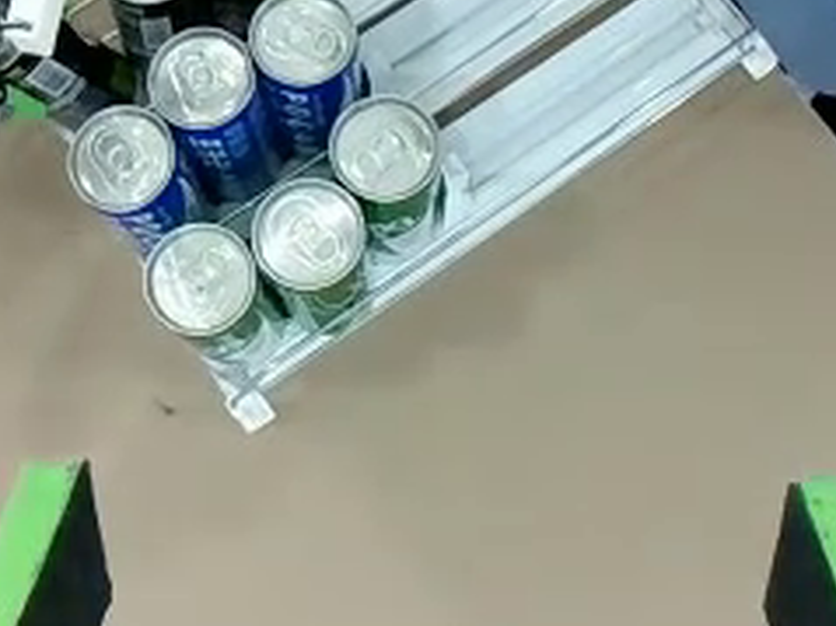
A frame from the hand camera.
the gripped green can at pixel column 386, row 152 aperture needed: 4.8 cm
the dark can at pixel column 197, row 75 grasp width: 4.3 cm
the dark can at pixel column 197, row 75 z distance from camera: 58.9 cm
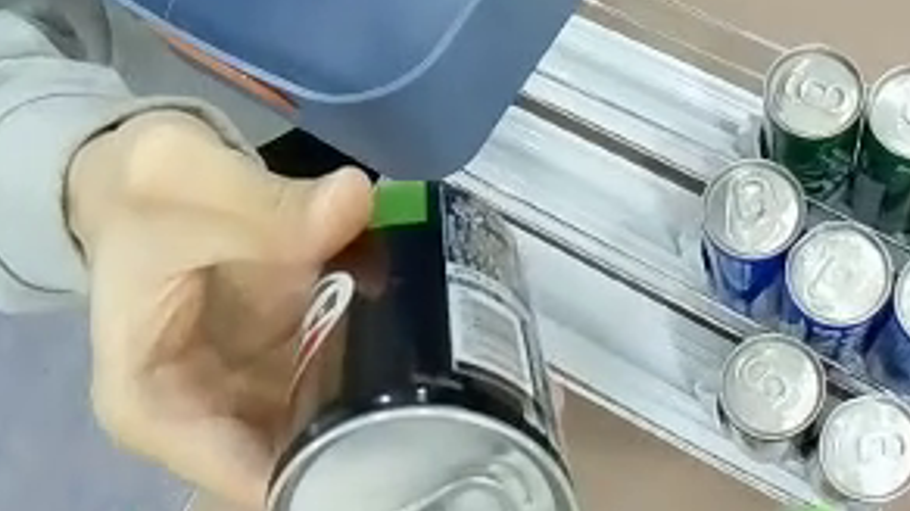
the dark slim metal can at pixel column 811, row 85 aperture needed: 4.8 cm
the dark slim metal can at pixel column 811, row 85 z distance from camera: 55.1 cm
